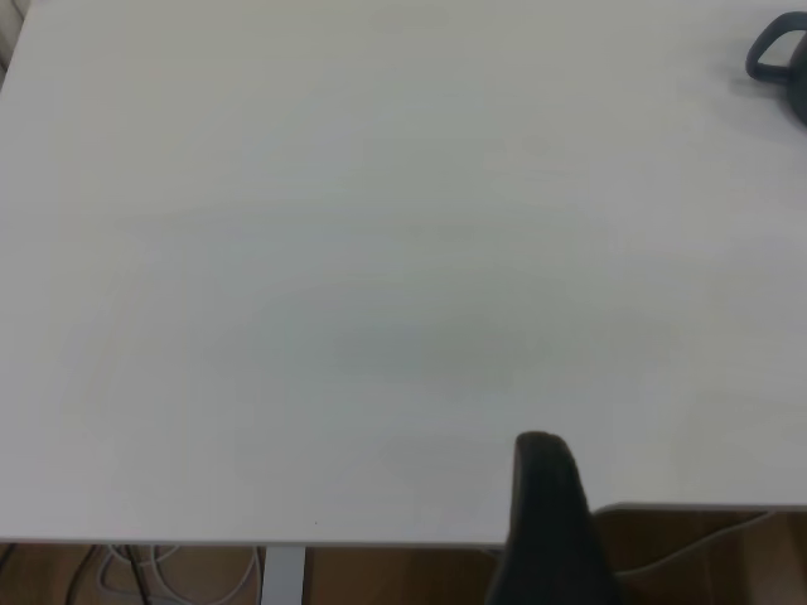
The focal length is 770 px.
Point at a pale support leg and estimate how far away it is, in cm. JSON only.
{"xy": [284, 567], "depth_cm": 123.8}
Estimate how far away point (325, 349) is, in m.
0.499
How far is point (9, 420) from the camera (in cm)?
48.3
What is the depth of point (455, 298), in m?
0.515
